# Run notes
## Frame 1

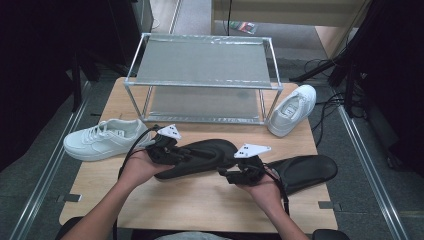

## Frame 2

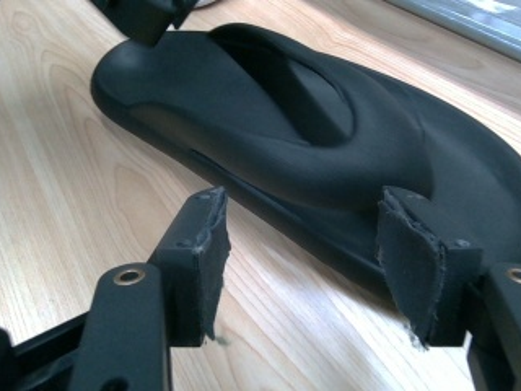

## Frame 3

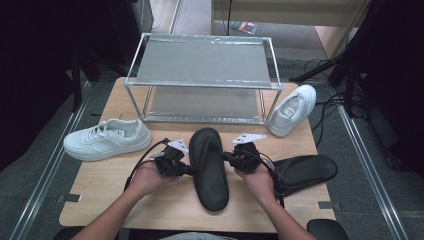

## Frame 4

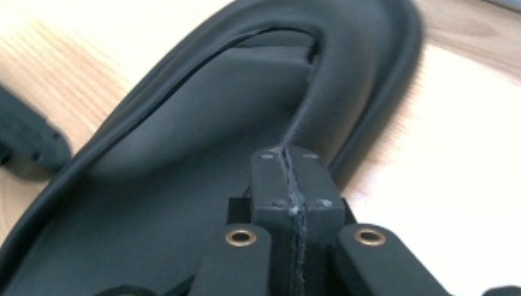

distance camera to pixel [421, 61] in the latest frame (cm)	18.9
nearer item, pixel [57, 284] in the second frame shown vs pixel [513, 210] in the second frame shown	pixel [513, 210] in the second frame shown
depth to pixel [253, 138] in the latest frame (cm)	17.7
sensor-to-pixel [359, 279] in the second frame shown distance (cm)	15.7
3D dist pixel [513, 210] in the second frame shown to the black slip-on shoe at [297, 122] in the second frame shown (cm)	10.0
